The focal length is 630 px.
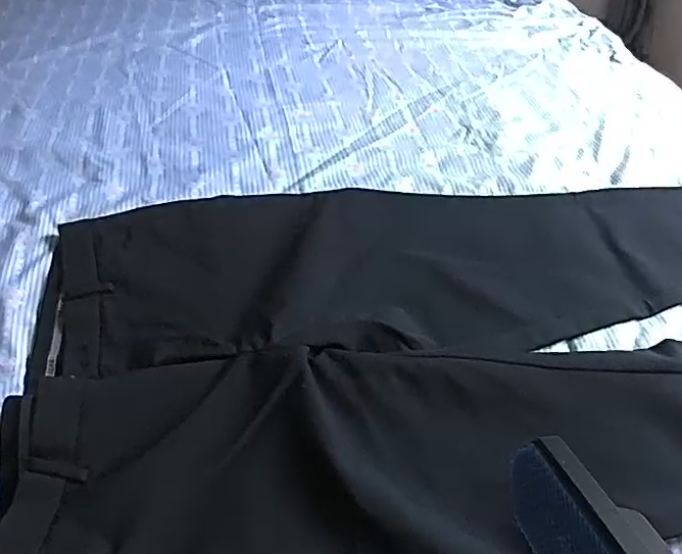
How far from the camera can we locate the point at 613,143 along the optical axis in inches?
34.39

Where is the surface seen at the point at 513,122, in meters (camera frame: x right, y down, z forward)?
(0.257, -0.223, 0.884)

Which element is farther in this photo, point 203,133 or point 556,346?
point 203,133

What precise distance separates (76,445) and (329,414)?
203 millimetres

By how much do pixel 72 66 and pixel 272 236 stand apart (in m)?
0.568

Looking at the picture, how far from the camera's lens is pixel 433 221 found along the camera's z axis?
0.704m

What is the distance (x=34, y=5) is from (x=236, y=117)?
731mm

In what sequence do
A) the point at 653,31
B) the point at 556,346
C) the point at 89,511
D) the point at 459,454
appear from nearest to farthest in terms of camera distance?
the point at 89,511 → the point at 459,454 → the point at 556,346 → the point at 653,31

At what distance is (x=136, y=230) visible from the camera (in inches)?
25.92

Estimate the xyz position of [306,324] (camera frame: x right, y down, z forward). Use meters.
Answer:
(-0.031, 0.044, 0.577)

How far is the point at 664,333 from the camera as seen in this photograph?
24.17 inches

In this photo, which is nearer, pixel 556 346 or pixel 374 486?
pixel 374 486

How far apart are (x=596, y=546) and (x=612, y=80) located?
3.723 ft

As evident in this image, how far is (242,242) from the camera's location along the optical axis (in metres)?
0.655

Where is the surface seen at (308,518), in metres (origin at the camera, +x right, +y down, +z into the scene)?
(-0.021, 0.184, 0.455)

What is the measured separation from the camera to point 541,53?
42.95 inches

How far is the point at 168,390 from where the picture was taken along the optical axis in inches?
19.55

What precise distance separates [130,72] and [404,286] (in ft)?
1.978

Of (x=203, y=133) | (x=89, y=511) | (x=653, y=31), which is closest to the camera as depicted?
(x=89, y=511)

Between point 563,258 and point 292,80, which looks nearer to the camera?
point 563,258

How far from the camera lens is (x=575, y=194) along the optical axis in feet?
2.518

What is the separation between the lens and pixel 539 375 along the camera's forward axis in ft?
1.803

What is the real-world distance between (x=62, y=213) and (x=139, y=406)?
1.026 feet
